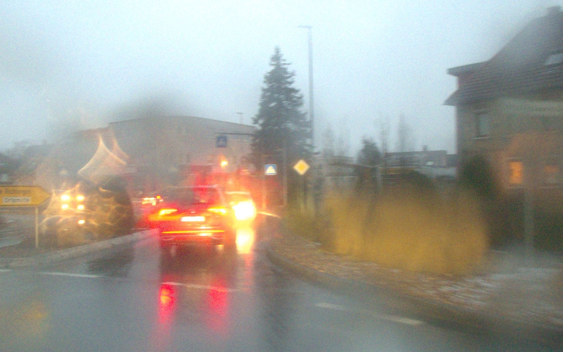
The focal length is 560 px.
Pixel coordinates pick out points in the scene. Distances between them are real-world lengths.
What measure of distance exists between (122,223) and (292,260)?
29.5ft

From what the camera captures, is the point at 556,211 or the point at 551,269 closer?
the point at 551,269

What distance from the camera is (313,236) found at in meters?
15.9

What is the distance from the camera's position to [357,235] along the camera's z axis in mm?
12850

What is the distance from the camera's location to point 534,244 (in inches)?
378

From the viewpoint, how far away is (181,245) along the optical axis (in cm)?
1302

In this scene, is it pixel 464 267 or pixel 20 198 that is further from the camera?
pixel 20 198

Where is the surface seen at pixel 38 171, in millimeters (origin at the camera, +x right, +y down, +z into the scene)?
(-19319, -314, 44178)

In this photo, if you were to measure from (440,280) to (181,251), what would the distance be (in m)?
6.56

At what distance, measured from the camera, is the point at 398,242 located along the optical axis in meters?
10.6

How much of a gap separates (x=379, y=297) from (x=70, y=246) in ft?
29.8

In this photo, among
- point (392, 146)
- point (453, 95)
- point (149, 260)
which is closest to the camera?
point (149, 260)

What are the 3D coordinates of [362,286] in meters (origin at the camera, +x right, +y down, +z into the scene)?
(1.20, 1.56, 8.34)

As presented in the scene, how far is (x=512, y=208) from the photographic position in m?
11.2

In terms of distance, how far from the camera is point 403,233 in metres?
10.9

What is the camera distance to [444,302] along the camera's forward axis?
706 centimetres

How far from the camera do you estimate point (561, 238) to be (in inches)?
427

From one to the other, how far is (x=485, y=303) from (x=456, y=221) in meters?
3.17

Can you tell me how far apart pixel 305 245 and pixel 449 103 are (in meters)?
26.1

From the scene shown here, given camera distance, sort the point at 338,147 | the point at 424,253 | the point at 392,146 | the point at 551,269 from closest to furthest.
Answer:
the point at 551,269 → the point at 424,253 → the point at 392,146 → the point at 338,147

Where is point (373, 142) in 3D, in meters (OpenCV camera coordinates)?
(4.27, -1.46, 26.14)

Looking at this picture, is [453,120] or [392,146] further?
[453,120]

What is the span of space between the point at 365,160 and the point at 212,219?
14078 millimetres
